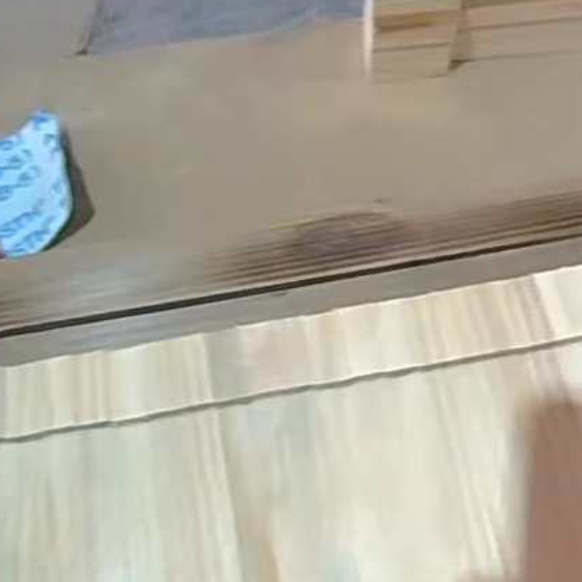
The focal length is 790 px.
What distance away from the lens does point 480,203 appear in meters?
0.461

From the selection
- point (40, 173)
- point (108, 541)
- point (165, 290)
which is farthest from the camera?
point (40, 173)

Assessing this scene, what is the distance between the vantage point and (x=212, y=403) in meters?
0.345

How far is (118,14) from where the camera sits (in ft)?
5.422

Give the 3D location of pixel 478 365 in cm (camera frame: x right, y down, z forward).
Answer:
(8.3, 3.3, 35.0)

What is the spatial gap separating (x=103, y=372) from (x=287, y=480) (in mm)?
95

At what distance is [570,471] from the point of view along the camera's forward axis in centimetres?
33.3

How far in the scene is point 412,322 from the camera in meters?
0.354

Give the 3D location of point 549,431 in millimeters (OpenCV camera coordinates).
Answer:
(111, 61, 341)

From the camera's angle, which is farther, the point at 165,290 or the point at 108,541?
the point at 165,290

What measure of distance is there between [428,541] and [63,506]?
156mm

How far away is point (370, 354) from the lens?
13.75 inches

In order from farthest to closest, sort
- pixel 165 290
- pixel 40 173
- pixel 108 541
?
pixel 40 173 → pixel 165 290 → pixel 108 541

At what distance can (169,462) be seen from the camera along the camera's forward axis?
344 mm

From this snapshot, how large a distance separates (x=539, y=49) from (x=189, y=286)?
288 mm

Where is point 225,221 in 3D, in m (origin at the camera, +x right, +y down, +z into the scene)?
(-0.040, -0.042, 0.474)

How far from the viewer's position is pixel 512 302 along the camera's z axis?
35.5 cm

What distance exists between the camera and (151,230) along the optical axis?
475 mm

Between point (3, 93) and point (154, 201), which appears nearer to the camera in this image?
point (154, 201)

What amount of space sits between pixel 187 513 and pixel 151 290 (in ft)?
0.493

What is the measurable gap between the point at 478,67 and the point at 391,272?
180mm

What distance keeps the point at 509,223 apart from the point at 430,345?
0.442 feet
